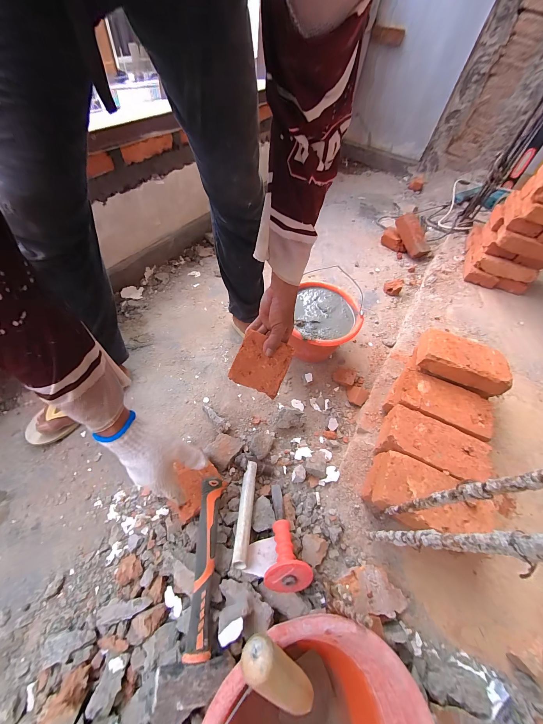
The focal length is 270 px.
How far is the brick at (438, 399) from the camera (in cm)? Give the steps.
Opposite edges: (391, 388), (493, 419)
True size parallel to the image plane ≈ 25.1 cm
Apparent size = √((493 − 391)² + (419 − 388)²) = 107 px
Distance = focal length × true size ÷ apparent size = 270 × 25.1 ÷ 107 = 63.3 cm
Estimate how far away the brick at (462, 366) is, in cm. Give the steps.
Opposite edges: (416, 344), (512, 383)
True size parallel to the image plane ≈ 24.4 cm
Apparent size = √((512 − 416)² + (383 − 344)²) = 104 px
Distance = focal length × true size ÷ apparent size = 270 × 24.4 ÷ 104 = 63.3 cm
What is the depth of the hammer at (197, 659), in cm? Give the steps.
Opposite edges: (219, 478), (160, 723)
True size parallel to the image plane ≈ 40.3 cm
Apparent size = √((219 − 160)² + (723 − 478)²) = 252 px
Distance = focal length × true size ÷ apparent size = 270 × 40.3 ÷ 252 = 43.2 cm
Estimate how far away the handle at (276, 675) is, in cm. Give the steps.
Opposite edges: (244, 646), (310, 711)
True size parallel to the image plane ≈ 8.7 cm
Apparent size = √((310 − 244)² + (711 − 646)²) = 93 px
Distance = focal length × true size ÷ apparent size = 270 × 8.7 ÷ 93 = 25.3 cm
